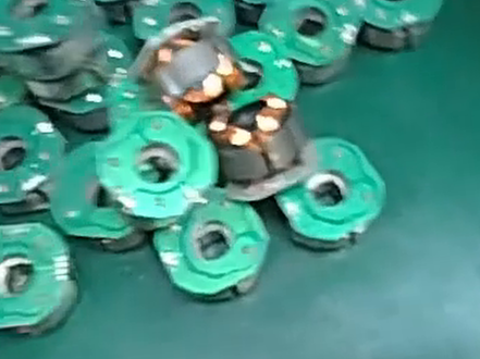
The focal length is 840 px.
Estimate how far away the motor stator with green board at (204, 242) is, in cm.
26.0
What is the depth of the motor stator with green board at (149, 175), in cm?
24.4
